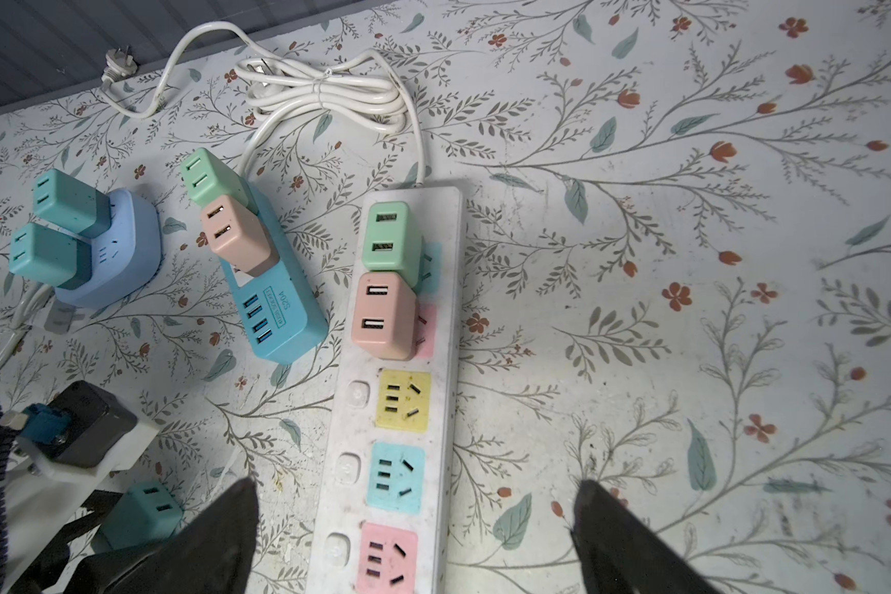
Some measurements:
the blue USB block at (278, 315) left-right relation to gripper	left
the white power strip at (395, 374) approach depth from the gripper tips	119mm
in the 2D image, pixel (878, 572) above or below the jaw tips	below
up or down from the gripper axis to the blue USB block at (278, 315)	down
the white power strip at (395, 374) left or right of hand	left
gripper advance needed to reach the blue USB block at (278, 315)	166mm
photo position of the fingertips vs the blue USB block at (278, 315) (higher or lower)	lower
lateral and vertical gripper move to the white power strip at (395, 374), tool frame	left: 12mm, down: 54mm
